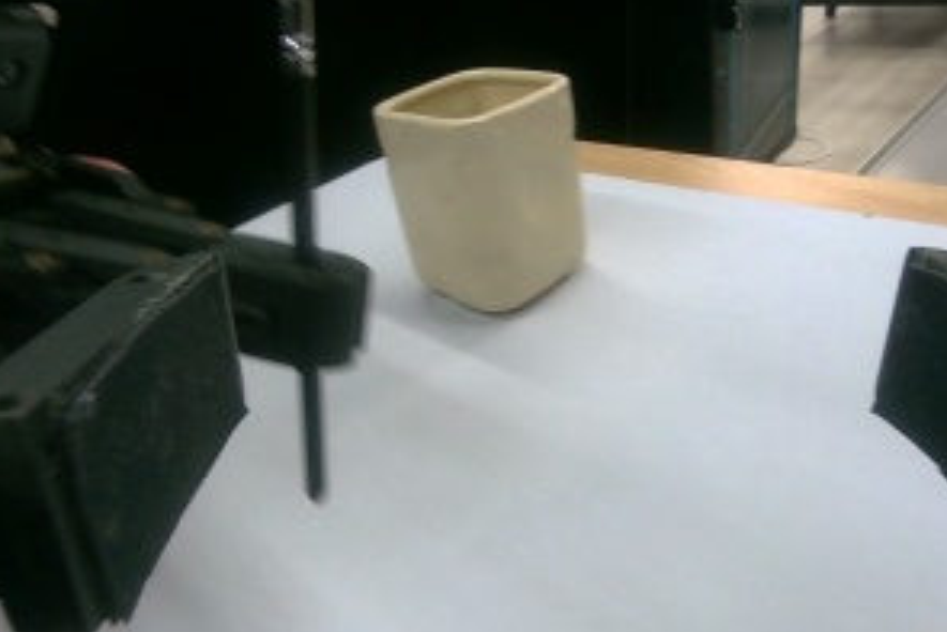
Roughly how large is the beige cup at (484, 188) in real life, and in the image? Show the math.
Actual size ~ 13.6 cm
Edge pixels: (468, 71), (502, 309)
Apparent size = sqrt((502 - 468)**2 + (309 - 71)**2) = 240 px
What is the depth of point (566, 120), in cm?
34.6
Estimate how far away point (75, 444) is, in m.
0.059
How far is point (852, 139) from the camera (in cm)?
229.6
